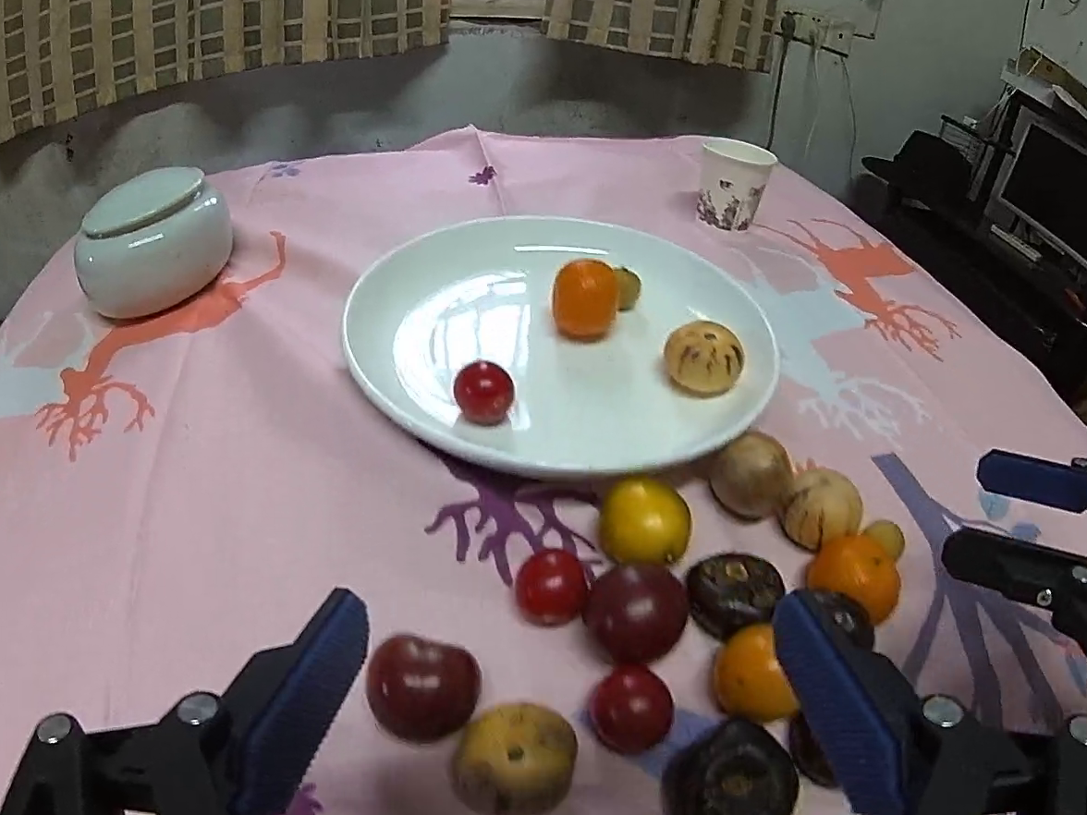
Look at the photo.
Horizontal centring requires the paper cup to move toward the left.
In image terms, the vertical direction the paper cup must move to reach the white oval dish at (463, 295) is down.
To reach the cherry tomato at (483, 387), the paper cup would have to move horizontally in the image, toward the left.
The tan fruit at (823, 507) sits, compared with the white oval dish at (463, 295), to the right in the photo.
